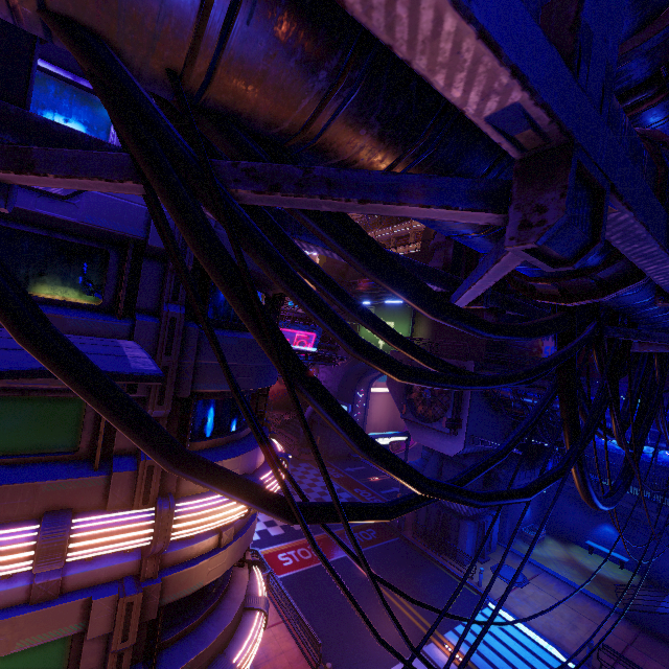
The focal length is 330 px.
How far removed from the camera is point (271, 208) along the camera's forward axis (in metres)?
2.56

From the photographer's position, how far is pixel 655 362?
596cm

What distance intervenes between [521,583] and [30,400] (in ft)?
87.3

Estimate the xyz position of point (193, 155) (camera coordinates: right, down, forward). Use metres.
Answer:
(-0.56, -0.71, 1.33)

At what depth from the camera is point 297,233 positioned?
2.70 m

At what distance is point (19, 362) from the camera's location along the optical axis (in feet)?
8.98

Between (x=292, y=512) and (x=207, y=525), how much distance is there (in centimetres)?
657

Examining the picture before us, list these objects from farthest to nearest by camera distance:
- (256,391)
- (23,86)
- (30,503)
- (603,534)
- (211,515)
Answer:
(603,534) > (256,391) > (211,515) > (30,503) > (23,86)

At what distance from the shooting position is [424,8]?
0.77 metres

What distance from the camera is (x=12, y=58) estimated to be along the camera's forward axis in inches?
68.1

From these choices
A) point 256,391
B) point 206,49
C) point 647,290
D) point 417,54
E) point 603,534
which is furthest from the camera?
point 603,534

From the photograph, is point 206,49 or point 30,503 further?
point 30,503

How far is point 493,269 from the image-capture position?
2047 millimetres

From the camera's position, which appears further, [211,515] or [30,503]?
[211,515]

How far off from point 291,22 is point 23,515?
829cm

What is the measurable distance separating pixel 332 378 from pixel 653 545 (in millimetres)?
29970

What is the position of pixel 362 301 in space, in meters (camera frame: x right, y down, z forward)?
(3.01, -3.58, 36.38)

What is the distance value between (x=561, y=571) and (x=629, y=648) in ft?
18.8

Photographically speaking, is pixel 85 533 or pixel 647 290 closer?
pixel 647 290

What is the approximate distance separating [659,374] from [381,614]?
708 inches

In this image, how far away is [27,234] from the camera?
6.23 metres

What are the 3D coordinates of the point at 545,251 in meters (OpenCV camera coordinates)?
(0.84, -0.33, 1.33)

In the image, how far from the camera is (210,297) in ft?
25.1
